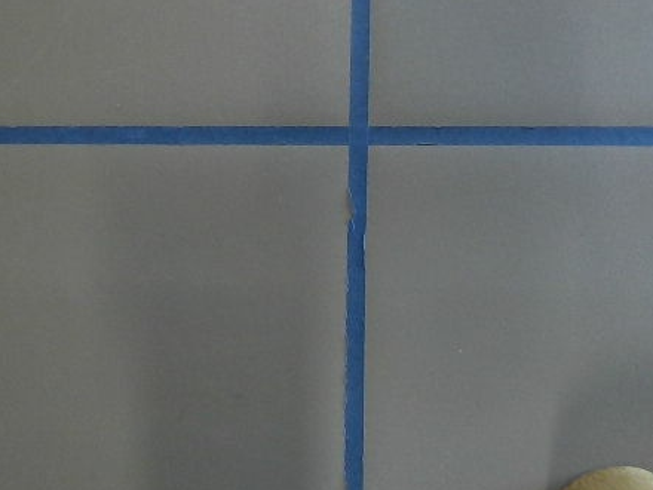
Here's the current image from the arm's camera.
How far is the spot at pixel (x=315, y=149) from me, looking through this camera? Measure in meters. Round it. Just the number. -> 0.37
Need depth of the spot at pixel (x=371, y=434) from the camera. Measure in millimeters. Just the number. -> 364
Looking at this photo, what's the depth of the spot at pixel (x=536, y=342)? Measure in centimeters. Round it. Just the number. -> 36
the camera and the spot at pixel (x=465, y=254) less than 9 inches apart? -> no
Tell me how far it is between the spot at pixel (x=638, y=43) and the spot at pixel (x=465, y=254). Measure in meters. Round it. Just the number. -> 0.14
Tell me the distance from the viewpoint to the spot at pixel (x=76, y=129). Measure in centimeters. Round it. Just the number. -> 38
